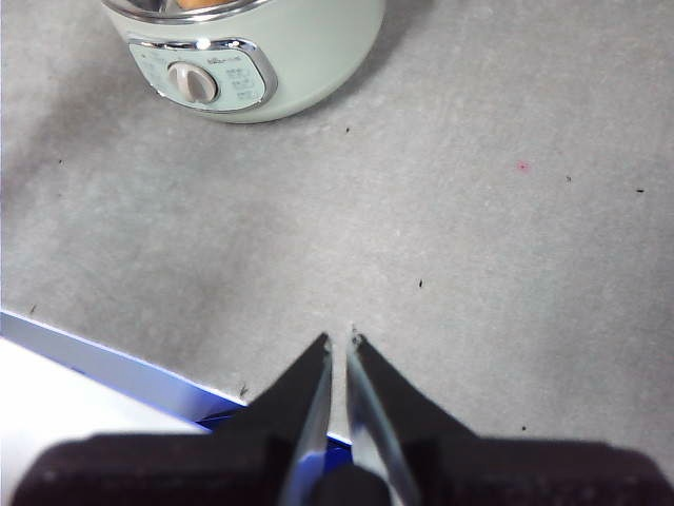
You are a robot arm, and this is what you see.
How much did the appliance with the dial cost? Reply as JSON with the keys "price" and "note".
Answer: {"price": null, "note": "I can't tell what it cost from the photo."}
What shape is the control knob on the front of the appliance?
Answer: Round
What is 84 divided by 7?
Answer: 12
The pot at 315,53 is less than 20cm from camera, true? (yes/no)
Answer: no
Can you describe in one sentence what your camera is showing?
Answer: Dark gripper fingers point over a grey, speckled surface, with a pale green electric cooker partly visible at the top left and something white and blue at the bottom left.
